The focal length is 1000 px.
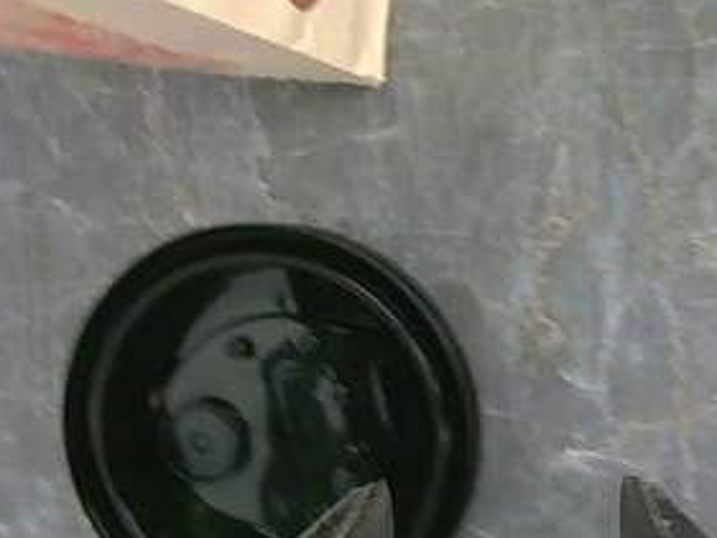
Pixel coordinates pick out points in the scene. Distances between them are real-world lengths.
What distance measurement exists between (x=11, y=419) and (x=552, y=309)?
5.71 inches

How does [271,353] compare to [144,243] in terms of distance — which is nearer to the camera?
[271,353]

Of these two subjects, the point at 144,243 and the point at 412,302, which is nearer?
the point at 412,302

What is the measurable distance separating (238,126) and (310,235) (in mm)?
44

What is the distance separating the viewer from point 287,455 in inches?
8.84

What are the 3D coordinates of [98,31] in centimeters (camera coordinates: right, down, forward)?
(-3.9, -3.6, 16.6)

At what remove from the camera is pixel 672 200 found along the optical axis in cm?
20.9

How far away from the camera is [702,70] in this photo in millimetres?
205

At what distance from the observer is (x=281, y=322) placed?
0.716ft

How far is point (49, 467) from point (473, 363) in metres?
0.117

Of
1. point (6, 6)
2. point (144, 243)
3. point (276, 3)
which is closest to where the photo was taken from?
point (6, 6)

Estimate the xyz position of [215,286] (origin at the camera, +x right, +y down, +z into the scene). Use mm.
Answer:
(-29, 4, 218)

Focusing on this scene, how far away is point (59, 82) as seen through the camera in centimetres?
25.8

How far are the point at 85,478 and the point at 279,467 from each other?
0.137ft

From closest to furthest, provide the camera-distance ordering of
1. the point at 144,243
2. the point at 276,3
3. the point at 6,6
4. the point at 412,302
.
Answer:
the point at 6,6 < the point at 276,3 < the point at 412,302 < the point at 144,243

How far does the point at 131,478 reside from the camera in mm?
228

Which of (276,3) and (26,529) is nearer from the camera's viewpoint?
(276,3)

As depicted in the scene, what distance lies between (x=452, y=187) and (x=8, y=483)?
5.64 inches

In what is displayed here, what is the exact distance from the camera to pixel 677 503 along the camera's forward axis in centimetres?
21.3

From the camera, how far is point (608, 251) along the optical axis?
0.704 feet

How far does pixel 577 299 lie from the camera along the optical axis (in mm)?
218

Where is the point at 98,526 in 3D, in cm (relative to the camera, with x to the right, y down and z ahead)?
(-5.7, 5.7, 22.5)

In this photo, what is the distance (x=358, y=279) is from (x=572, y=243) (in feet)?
0.157
